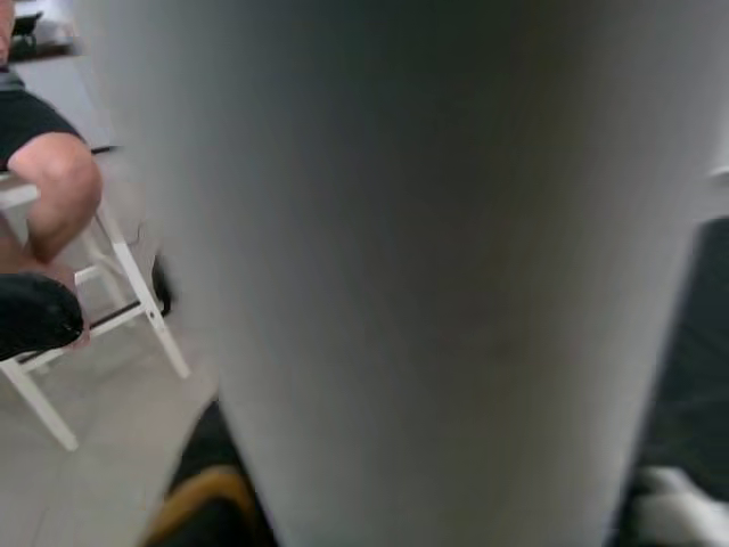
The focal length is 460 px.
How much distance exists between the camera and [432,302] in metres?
0.052

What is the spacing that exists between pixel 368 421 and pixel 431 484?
14 millimetres

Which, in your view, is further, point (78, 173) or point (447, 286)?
point (78, 173)

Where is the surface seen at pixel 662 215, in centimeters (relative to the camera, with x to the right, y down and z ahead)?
(3.2, -0.5, 4.9)

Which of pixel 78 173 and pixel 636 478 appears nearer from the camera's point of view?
pixel 636 478

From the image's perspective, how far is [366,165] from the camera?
4.8 cm

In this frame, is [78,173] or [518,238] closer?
[518,238]

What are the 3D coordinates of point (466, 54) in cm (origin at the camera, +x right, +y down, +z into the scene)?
(1.0, -2.1, 4.5)

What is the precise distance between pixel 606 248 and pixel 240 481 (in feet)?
0.197

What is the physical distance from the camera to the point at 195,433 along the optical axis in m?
0.080

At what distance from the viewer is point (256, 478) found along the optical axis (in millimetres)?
70

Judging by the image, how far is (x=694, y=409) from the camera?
208 millimetres

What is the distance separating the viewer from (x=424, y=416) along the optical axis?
0.059 metres

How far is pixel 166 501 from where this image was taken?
0.069 meters

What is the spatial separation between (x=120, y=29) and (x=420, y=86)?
0.032m

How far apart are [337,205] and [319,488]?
0.043 meters

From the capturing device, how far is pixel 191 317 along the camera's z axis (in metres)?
0.063
